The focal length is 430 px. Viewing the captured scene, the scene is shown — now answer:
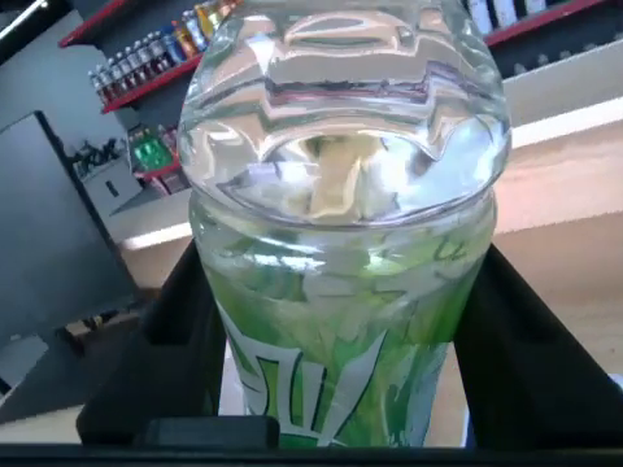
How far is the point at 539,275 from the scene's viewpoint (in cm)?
45.2

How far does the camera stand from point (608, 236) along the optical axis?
45.2cm

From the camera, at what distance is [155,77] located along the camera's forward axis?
203.5 cm

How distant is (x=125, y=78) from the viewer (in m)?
2.068

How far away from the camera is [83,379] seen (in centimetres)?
68.1

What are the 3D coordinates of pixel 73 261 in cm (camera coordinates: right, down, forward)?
(-34.2, 4.0, 60.1)

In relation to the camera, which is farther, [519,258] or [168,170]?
[168,170]

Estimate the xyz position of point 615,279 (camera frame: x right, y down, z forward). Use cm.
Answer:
(29.0, 4.4, 40.5)

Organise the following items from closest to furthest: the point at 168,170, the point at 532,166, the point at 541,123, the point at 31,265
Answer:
the point at 541,123, the point at 532,166, the point at 31,265, the point at 168,170

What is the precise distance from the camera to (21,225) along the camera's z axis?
60.1cm

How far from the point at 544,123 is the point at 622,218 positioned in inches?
7.82

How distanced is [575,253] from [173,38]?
6.426 feet

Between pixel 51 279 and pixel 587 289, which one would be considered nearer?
pixel 587 289

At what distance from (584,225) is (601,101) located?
193 mm

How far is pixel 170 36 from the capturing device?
75.65 inches

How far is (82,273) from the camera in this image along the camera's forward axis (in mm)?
605

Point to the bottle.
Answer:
(338,169)

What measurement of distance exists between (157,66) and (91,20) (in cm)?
35.0
